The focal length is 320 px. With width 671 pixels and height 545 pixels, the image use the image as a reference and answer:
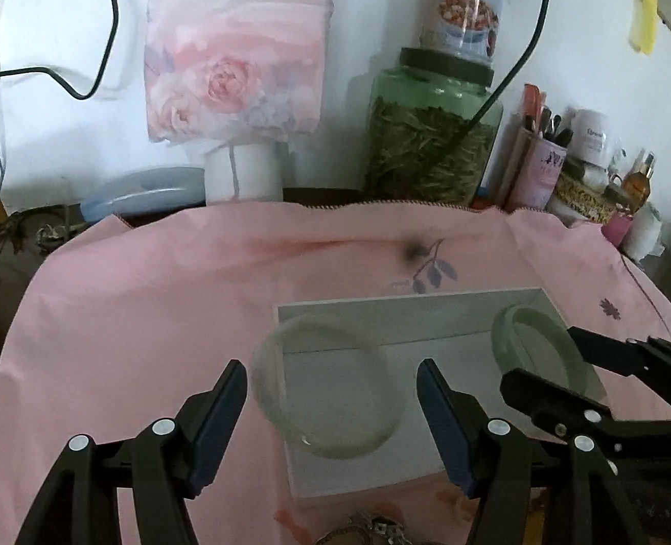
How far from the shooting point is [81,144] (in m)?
0.260

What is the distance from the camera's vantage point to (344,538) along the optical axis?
4.19 inches

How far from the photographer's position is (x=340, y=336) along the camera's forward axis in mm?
180

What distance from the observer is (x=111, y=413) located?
0.135 m

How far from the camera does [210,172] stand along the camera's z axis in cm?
23.8

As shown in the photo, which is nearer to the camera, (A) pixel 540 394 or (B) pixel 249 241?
(A) pixel 540 394

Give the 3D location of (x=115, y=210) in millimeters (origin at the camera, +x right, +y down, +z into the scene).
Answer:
(-226, -67, 262)

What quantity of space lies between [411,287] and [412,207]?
0.063 metres

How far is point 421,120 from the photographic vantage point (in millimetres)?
227

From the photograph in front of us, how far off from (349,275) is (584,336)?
0.557 feet

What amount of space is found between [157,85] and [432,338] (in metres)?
0.258

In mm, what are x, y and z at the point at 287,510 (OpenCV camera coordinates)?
(-23, 113, 118)

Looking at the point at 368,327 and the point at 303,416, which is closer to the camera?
the point at 303,416

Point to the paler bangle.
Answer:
[326,392]

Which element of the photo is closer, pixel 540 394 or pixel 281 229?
pixel 540 394

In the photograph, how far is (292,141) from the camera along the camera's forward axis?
0.311m

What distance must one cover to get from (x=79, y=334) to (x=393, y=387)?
0.218 metres

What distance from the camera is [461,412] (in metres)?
0.079
